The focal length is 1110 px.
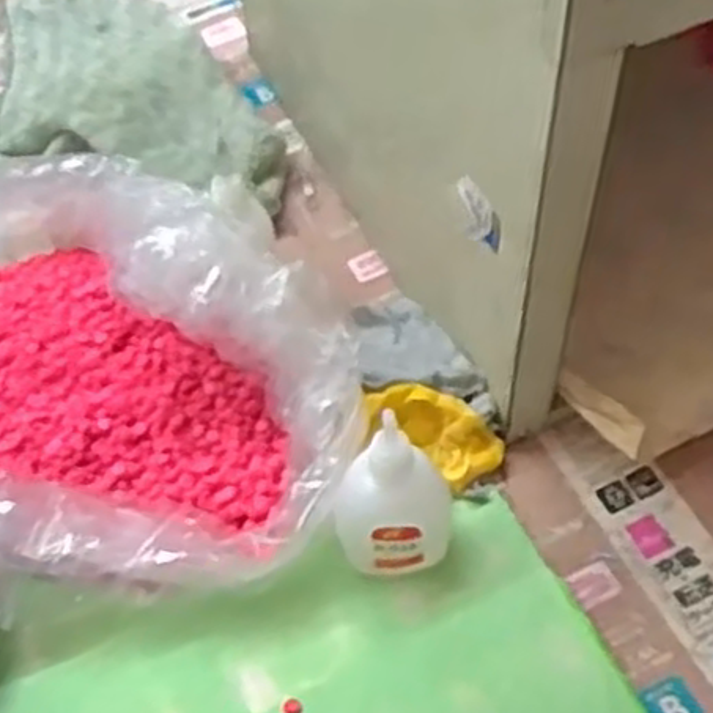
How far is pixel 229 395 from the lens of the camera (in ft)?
1.599

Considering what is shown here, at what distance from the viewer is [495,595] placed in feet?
1.458

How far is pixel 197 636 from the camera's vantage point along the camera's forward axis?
1.469 ft

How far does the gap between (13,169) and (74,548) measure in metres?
0.212

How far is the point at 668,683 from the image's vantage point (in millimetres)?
421

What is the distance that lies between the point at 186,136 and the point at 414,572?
0.276 meters

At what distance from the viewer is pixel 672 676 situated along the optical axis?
0.422 m

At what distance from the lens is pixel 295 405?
45.5 centimetres

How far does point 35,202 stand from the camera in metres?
0.542

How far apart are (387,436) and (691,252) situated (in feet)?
0.679

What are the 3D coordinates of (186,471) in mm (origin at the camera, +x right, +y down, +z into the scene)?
(-72, 49, 470)

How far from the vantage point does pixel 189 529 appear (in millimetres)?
424

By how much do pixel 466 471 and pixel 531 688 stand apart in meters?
0.095

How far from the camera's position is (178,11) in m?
0.663

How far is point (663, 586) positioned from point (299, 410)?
6.46 inches

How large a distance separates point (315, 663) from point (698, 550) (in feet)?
0.538

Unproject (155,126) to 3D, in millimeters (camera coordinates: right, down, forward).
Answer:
(-106, -121, 590)

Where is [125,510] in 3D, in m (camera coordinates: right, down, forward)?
(-0.095, 0.063, 0.449)
